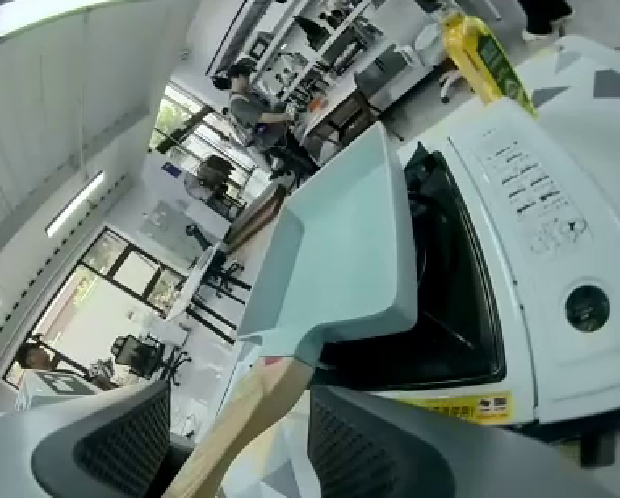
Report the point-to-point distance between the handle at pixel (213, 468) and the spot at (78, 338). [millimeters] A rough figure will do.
~5224 millimetres
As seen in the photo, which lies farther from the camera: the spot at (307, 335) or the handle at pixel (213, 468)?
The spot at (307, 335)
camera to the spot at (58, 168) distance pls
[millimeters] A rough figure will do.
~1993 millimetres
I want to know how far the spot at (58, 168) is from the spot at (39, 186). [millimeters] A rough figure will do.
~358 millimetres
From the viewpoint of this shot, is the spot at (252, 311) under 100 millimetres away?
No
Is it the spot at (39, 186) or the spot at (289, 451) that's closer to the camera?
The spot at (289, 451)
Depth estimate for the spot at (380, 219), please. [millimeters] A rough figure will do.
~210 millimetres
